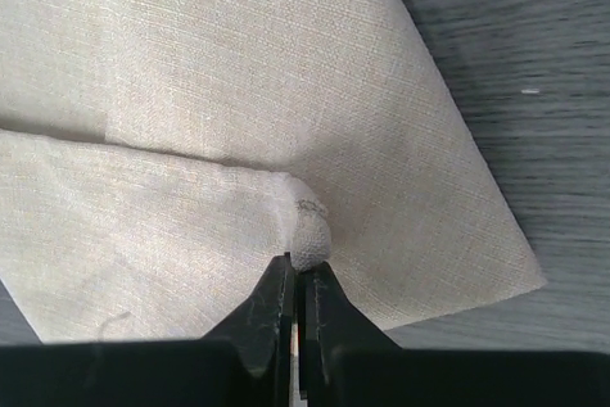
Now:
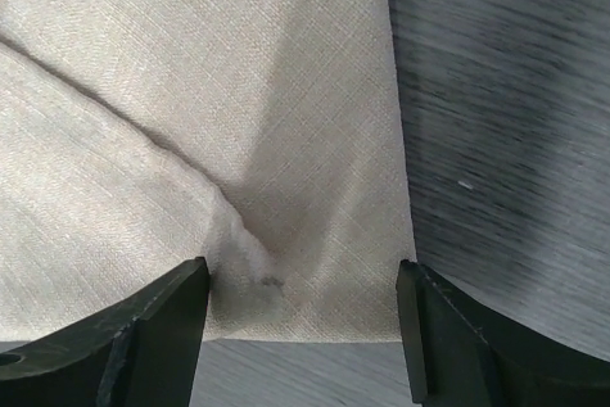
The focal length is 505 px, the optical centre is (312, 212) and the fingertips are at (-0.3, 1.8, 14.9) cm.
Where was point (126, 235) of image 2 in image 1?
[221, 259]
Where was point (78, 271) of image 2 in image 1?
[199, 310]
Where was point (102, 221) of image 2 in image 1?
[201, 257]
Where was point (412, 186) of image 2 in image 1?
[478, 117]
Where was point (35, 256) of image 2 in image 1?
[168, 312]
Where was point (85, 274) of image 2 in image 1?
[204, 310]
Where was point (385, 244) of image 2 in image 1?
[464, 184]
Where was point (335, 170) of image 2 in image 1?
[384, 126]
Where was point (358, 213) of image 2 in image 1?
[423, 159]
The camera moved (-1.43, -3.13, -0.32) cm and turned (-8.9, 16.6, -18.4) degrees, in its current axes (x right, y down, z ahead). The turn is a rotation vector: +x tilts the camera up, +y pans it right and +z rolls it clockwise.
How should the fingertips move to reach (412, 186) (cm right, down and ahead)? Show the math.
Same point in image 1: (478, 117)
Lens distortion: small
Corrected for the turn = (478, 117) rotated by (8.9, -16.6, 18.4) degrees = (364, 76)
Parallax in y = 76 - 186 = -110 px
Pixels from centre = 76 - 212 = -136 px
Depth = (focal length * move down - pixels from centre * move ahead) / parallax = (505 * (-3.13) - (-136) * (-0.32)) / (-110) = (-1580.65 - 43.52) / (-110) = -1624.17 / (-110) = 14.8 cm
Right of the camera = (x - centre x) * depth / focal length = (412 - 312) * 14.8 / 505 = 2.9 cm
Down from the camera = (y - centre y) * depth / focal length = (186 - 212) * 14.8 / 505 = -0.8 cm
Offset = (right, down, depth) - fingertips = (2.9, -0.8, 14.8) - (-0.3, 1.8, 14.9) = (3.2, -2.6, -0.1) cm
Between the fingers? no
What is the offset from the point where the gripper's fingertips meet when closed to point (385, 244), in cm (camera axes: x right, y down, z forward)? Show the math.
Same point in image 1: (464, 184)
Lens distortion: small
Corrected for the turn = (464, 184) rotated by (8.9, -16.6, 18.4) degrees = (330, 133)
Parallax in y = 133 - 244 = -111 px
Pixels from centre = 133 - 212 = -79 px
Depth = (focal length * move down - pixels from centre * move ahead) / parallax = (505 * (-3.13) - (-79) * (-0.32)) / (-111) = (-1580.65 - 25.28) / (-111) = -1605.93 / (-111) = 14.5 cm
Right of the camera = (x - centre x) * depth / focal length = (385 - 312) * 14.5 / 505 = 2.1 cm
Down from the camera = (y - centre y) * depth / focal length = (244 - 212) * 14.5 / 505 = 0.9 cm
Offset = (right, down, depth) - fingertips = (2.1, 0.9, 14.5) - (-0.3, 1.8, 14.9) = (2.4, -0.9, -0.4) cm
Between the fingers? maybe
